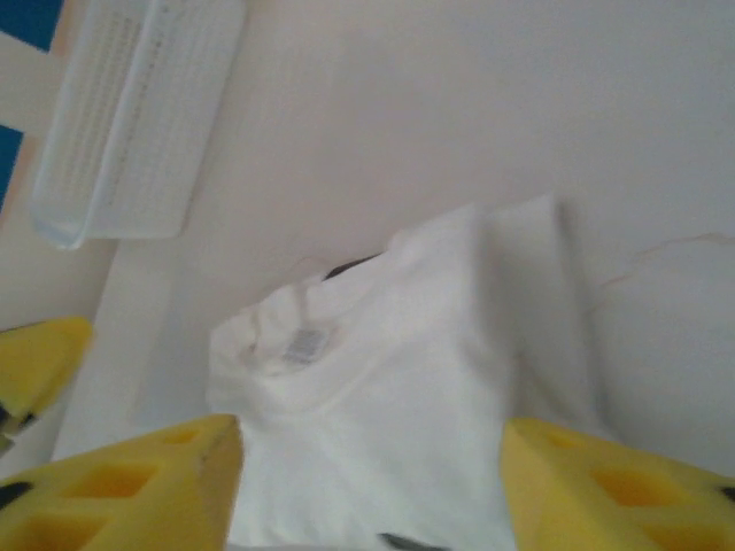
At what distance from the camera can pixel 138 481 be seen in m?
0.072

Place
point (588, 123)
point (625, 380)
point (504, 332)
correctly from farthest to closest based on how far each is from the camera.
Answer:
point (588, 123), point (625, 380), point (504, 332)

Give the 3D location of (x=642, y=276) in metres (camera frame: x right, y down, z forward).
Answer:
(0.123, 0.000, 0.198)

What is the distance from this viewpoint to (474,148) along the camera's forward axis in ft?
0.884

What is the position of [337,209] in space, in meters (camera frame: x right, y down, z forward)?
(-0.021, -0.050, 0.340)

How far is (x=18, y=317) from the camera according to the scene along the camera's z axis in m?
0.612

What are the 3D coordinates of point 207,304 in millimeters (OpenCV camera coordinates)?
(-152, 28, 434)

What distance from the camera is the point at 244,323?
32.9cm

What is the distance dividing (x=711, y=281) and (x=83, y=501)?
0.217m

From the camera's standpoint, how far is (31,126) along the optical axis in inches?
22.99

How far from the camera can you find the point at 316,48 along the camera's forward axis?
1.314ft

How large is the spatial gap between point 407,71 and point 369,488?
270mm

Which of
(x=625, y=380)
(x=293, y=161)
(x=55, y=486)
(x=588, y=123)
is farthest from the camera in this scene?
(x=293, y=161)

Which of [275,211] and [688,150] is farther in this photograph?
[275,211]

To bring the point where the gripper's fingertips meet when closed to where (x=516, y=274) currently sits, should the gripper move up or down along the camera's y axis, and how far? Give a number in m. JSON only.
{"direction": "up", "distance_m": 0.034}

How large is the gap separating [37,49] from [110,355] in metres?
0.403

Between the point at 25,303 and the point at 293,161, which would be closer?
the point at 293,161

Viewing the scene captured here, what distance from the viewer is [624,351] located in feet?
0.645

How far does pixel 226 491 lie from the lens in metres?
0.087

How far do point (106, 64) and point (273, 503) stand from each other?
60.4cm

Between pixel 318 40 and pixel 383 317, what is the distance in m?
0.306

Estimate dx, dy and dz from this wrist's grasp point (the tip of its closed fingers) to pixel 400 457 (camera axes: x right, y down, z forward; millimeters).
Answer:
(13, 39, 86)

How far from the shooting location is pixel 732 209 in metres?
0.182

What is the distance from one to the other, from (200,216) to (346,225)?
22.4 cm

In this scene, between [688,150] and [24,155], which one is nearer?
[688,150]

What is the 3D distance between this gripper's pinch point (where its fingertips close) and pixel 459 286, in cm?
8.5

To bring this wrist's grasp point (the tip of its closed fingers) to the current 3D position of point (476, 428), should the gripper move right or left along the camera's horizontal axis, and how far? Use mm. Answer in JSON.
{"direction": "right", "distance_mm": 36}
